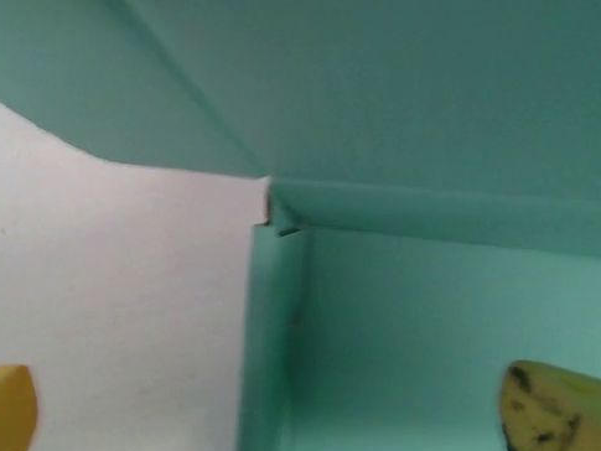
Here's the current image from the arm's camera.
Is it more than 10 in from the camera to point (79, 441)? no
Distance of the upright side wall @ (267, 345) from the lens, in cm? 15.9 cm
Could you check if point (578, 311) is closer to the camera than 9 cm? no
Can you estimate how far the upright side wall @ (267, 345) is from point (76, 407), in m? 0.068 m
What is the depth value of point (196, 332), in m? 0.166 m
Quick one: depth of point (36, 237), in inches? 6.6 in
